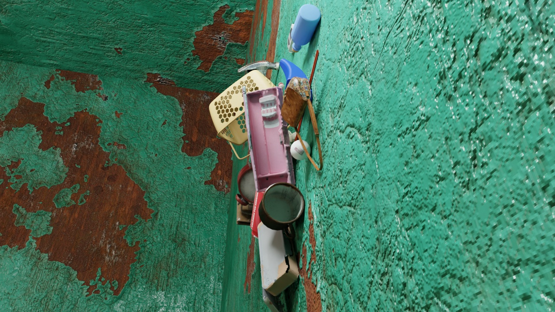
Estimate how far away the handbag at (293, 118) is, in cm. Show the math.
Edge pixels: (300, 77), (317, 170)
Real span ≈ 17.8 cm
Apparent span = √((317 − 300)² + (170 − 77)²) = 95 px
Focal length ≈ 400 px
Depth = focal length × real span ÷ apparent span = 400 × 17.8 ÷ 95 = 74.9 cm
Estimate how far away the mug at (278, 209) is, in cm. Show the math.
Edge pixels: (281, 182), (281, 230)
Real span ≈ 9.7 cm
Apparent span = 230 − 182 = 48 px
Depth = focal length × real span ÷ apparent span = 400 × 9.7 ÷ 48 = 80.8 cm
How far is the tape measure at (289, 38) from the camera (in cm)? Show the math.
Edge pixels: (291, 23), (293, 52)
Real span ≈ 8.1 cm
Apparent span = √((293 − 291)² + (52 − 23)²) = 29 px
Depth = focal length × real span ÷ apparent span = 400 × 8.1 ÷ 29 = 111.7 cm
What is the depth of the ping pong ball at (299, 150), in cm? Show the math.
Edge pixels: (298, 139), (298, 160)
Real span ≈ 4.1 cm
Apparent span = 160 − 139 = 21 px
Depth = focal length × real span ÷ apparent span = 400 × 4.1 ÷ 21 = 78.1 cm
